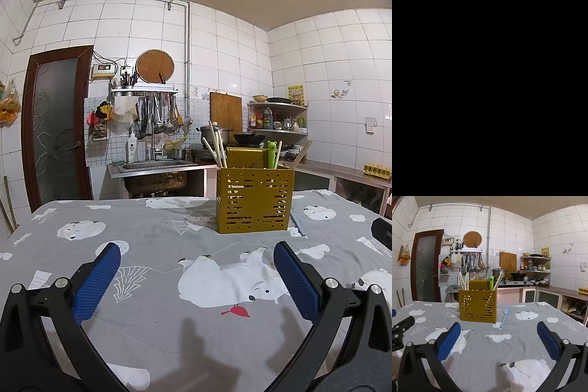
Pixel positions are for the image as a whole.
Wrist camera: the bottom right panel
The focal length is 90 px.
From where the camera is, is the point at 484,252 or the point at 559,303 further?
the point at 484,252

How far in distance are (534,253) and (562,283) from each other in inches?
45.28

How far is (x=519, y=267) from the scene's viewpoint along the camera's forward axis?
206.0 cm

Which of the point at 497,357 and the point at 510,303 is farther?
the point at 510,303

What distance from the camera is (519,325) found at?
0.328 m

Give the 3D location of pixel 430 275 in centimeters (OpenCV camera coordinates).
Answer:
(-111.9, -34.9, 146.0)

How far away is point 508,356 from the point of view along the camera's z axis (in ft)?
0.599

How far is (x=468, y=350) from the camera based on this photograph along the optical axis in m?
0.206

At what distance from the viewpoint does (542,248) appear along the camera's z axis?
1.894 m

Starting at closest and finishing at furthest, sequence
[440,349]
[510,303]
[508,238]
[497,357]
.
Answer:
[440,349]
[497,357]
[510,303]
[508,238]

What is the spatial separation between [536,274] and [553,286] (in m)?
0.581

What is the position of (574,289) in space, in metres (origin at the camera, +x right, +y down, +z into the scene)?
(1.627, -0.103, 1.256)

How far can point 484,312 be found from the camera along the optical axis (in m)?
0.357

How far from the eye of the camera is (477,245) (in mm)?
1624

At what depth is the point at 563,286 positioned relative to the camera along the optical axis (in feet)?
4.957

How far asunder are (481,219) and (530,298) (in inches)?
76.70

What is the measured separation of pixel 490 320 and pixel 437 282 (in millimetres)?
1546
